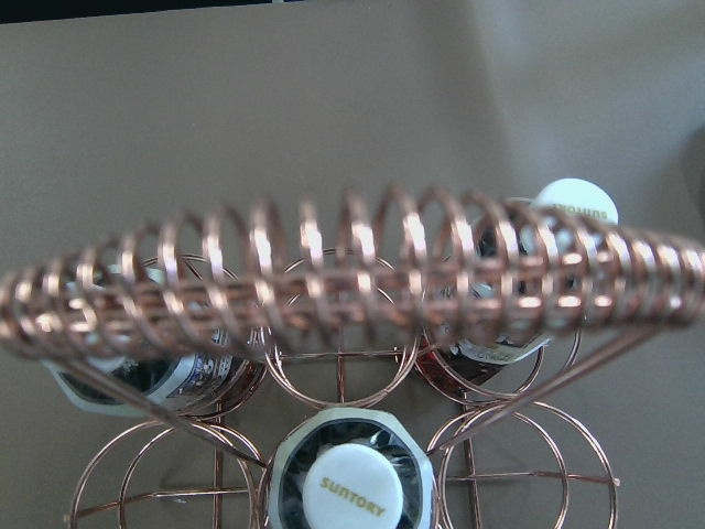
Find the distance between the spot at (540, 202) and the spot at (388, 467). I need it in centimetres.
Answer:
Approximately 10.8 centimetres
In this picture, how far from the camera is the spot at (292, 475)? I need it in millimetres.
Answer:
Approximately 187 millimetres
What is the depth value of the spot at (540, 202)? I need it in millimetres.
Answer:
Approximately 188 millimetres
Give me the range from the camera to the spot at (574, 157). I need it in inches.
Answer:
Approximately 17.3 inches
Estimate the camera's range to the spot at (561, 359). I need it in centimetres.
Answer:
Approximately 38.4 centimetres
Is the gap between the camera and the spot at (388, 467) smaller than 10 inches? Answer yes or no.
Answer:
Yes
